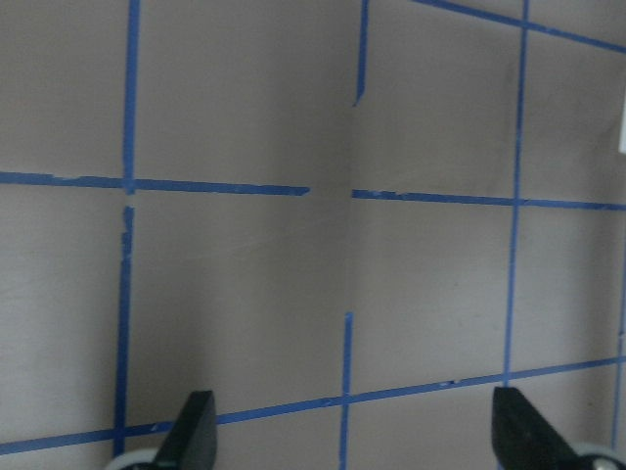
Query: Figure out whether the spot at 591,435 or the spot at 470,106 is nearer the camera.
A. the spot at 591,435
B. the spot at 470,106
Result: B
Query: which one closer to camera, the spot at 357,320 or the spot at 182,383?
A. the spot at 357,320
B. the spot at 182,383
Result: B
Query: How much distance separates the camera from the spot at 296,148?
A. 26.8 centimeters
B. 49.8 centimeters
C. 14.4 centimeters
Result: B
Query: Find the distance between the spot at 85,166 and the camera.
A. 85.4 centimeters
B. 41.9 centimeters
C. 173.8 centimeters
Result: B
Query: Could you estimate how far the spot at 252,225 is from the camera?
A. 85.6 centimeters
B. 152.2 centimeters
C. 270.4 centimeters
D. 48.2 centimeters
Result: D
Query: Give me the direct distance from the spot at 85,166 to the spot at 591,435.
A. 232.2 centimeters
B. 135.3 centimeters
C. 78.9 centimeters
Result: C
